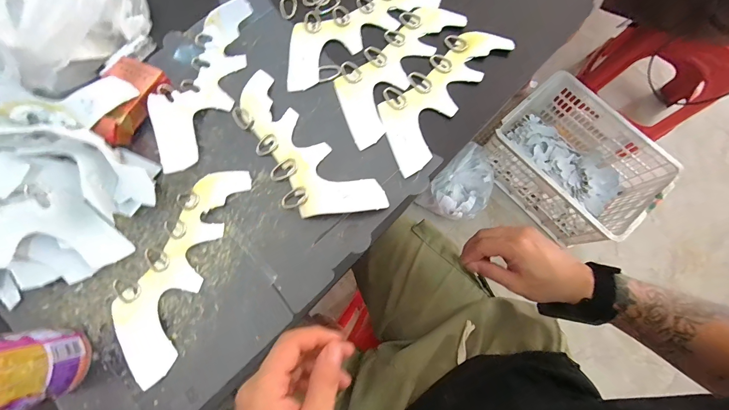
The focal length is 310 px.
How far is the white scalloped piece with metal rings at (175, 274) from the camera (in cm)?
32.3
